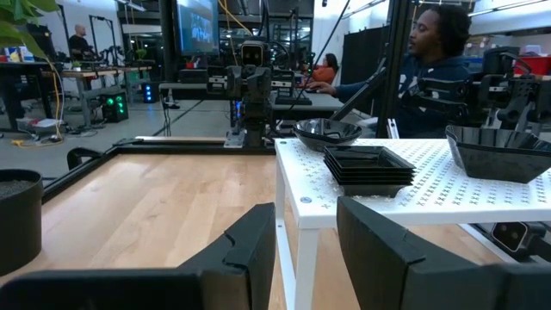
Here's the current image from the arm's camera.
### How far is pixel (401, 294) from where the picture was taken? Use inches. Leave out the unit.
2.4

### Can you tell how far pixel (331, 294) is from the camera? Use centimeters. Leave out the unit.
31.3

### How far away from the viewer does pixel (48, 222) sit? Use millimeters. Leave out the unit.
430

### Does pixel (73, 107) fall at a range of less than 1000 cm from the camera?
yes

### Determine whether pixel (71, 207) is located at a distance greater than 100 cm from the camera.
no

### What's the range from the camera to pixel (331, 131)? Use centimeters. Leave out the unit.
36.6

